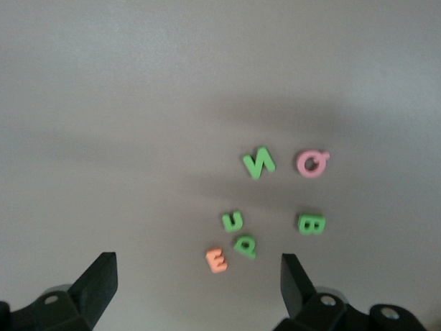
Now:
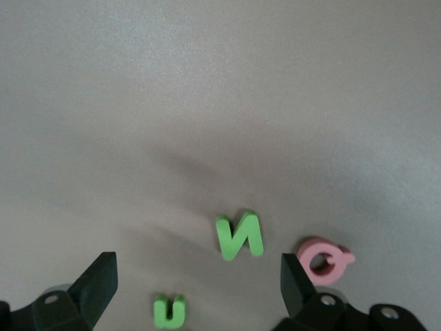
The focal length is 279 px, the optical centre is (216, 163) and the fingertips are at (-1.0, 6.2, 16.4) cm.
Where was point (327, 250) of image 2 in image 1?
[312, 154]
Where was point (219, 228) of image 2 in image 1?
[245, 161]
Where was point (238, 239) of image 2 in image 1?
[258, 164]
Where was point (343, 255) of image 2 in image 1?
[322, 154]
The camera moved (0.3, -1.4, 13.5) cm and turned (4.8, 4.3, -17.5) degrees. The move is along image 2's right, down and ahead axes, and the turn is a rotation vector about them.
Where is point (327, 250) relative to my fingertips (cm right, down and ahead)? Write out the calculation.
In image 1: (312, 154)
Lens distortion: small
With the camera's turn undone = (312, 154) rotated by (-4.8, -4.3, 17.5) degrees = (285, 203)
Parallax in y = 203 - 250 = -47 px
Pixels from centre = 203 - 163 = 40 px
Depth = (focal length * move down - pixels from centre * move ahead) / parallax = (279 * (-1.4) - 40 * 13.5) / (-47) = (-390.6 - 540) / (-47) = -930.6 / (-47) = 19.8 cm
Right of the camera = (x - centre x) * depth / focal length = (327 - 216) * 19.8 / 279 = 7.9 cm
Down from the camera = (y - centre y) * depth / focal length = (250 - 163) * 19.8 / 279 = 6.2 cm
Offset = (right, down, depth) - fingertips = (7.9, 6.2, 19.8) - (-1.0, 6.2, 16.4) = (8.9, 0.0, 3.4) cm
Between the fingers? no
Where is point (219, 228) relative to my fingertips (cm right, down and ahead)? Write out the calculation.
In image 1: (245, 161)
Lens distortion: small
With the camera's turn undone = (245, 161) rotated by (-4.8, -4.3, 17.5) degrees = (220, 190)
Parallax in y = 190 - 228 = -38 px
Pixels from centre = 190 - 163 = 27 px
Depth = (focal length * move down - pixels from centre * move ahead) / parallax = (279 * (-1.4) - 27 * 13.5) / (-38) = (-390.6 - 364.5) / (-38) = -755.1 / (-38) = 19.9 cm
Right of the camera = (x - centre x) * depth / focal length = (219 - 216) * 19.9 / 279 = 0.2 cm
Down from the camera = (y - centre y) * depth / focal length = (228 - 163) * 19.9 / 279 = 4.6 cm
Offset = (right, down, depth) - fingertips = (0.2, 4.6, 19.9) - (-1.0, 6.2, 16.4) = (1.2, -1.6, 3.5) cm
Between the fingers? no
